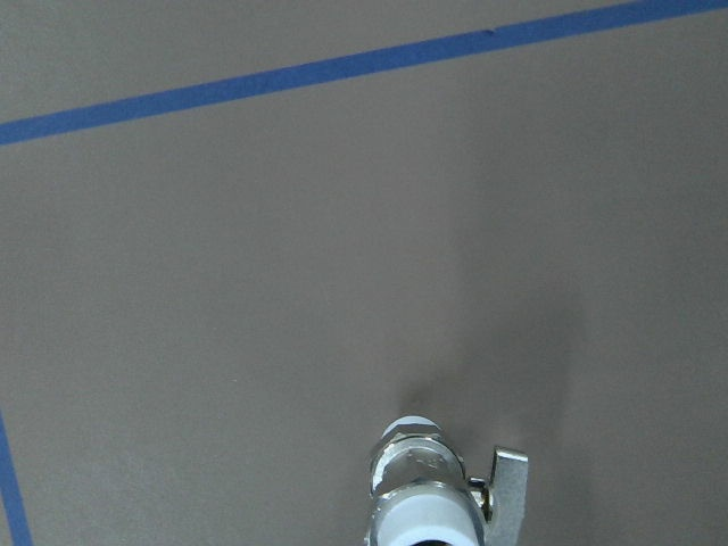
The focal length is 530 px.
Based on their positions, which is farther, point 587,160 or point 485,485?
point 587,160

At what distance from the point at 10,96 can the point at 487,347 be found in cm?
25.9

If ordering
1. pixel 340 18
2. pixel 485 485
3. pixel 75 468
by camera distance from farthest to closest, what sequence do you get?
pixel 75 468
pixel 340 18
pixel 485 485

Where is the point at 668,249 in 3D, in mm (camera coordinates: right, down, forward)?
(143, -12, 247)

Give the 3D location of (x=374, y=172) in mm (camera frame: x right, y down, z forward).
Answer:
(5, -49, 249)

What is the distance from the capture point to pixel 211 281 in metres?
0.26

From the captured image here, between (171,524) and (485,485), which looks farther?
(171,524)

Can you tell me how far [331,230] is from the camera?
0.25 meters

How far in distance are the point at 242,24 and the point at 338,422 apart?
19.5 centimetres

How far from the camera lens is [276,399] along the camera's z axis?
0.852 ft

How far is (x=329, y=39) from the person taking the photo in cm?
24.4

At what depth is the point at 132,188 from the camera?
253mm

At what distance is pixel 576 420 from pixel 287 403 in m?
0.14

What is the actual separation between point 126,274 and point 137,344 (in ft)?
0.11

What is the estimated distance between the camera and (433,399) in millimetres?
257

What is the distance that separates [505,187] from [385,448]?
0.13 m

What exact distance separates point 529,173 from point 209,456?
20.7 centimetres

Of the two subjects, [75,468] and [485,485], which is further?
[75,468]

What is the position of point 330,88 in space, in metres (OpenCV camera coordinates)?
(-0.016, -0.087, 0.246)

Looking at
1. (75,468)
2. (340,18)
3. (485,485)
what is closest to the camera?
(485,485)

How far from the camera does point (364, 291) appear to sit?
9.99 inches

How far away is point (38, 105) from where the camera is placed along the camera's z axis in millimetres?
252

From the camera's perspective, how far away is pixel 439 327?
25.4 centimetres
